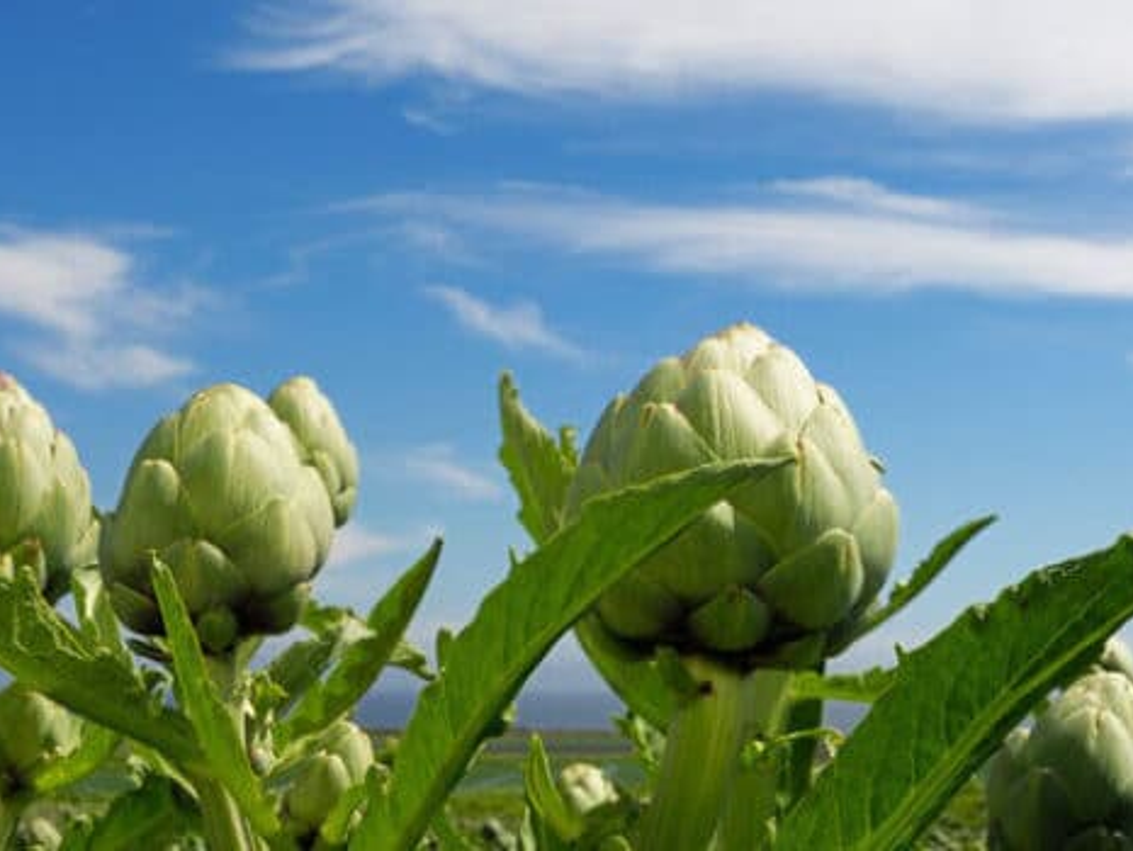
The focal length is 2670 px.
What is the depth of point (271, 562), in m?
1.08
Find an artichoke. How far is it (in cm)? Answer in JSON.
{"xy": [762, 531], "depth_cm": 87.8}
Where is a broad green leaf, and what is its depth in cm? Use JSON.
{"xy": [210, 708], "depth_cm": 88.9}
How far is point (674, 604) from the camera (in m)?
0.88
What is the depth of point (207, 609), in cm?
106.9
